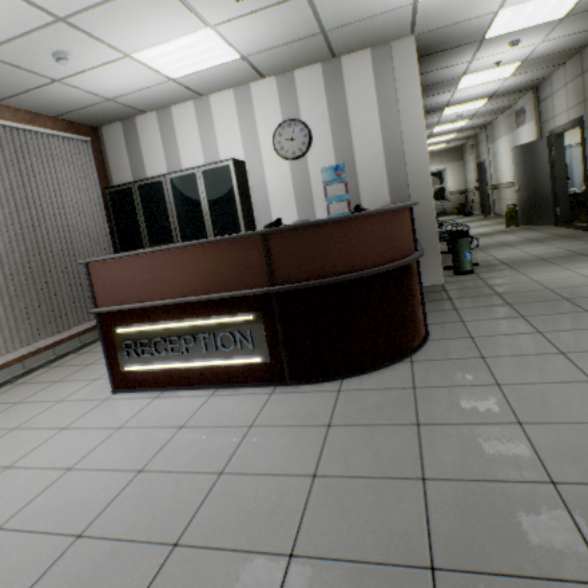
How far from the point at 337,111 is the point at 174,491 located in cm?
537

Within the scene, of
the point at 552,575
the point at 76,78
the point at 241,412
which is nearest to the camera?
the point at 552,575

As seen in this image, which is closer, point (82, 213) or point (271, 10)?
point (271, 10)

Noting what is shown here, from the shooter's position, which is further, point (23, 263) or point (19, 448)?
point (23, 263)

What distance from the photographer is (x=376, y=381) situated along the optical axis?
3.16 m

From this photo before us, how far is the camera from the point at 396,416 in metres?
2.62

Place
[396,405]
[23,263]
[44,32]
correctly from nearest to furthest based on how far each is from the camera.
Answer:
[396,405] → [44,32] → [23,263]

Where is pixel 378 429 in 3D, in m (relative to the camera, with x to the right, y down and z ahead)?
(0.46, 0.76, 2.50)

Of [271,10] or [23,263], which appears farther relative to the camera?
[23,263]

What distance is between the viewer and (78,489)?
7.46 feet

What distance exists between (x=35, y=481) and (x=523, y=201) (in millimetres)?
12092

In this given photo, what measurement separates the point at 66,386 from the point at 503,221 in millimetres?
13913

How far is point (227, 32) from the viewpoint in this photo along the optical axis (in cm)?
440

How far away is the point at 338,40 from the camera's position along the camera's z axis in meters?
5.24

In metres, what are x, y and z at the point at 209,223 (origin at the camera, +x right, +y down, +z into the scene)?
(-1.27, -1.03, 6.16)

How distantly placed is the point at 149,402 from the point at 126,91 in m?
4.29

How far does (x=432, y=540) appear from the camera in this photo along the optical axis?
166 centimetres

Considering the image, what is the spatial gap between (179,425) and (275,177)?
4408 millimetres

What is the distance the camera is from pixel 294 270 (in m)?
3.12

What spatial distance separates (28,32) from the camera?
11.8 feet

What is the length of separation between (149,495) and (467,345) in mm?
2656

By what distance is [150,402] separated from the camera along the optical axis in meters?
3.36

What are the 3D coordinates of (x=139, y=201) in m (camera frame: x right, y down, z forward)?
(-2.39, -1.43, 6.33)
